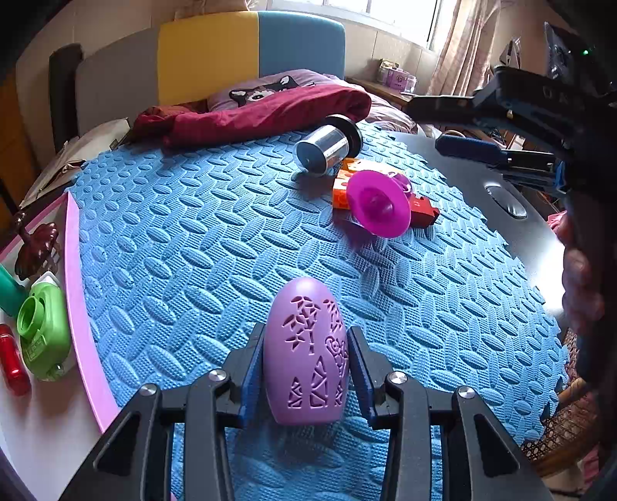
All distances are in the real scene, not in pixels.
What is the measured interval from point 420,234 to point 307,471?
0.202m

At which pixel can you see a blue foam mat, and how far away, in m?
(216, 246), 0.163 m

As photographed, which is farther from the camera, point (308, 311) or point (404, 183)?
point (404, 183)

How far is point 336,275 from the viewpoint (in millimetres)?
159

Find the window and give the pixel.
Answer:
[390,12]

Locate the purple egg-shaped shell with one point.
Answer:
(306, 354)

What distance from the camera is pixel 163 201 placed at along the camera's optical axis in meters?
0.188

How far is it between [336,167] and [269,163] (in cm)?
7.2

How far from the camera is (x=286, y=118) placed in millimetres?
276

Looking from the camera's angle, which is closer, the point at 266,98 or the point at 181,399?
the point at 181,399

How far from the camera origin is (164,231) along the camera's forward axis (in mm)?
166

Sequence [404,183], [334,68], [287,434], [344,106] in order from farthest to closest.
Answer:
[334,68], [344,106], [404,183], [287,434]

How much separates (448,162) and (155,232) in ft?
1.677

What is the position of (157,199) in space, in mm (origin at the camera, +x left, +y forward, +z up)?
(145, 190, 68)

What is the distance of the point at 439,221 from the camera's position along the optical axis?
21.9cm

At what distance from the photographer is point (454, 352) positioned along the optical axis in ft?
0.432

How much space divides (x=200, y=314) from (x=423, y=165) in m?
0.357

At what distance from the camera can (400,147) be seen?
1.105ft

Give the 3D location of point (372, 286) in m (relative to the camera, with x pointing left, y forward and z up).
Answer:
(-0.045, 0.157, -0.012)

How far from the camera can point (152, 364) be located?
10.6cm
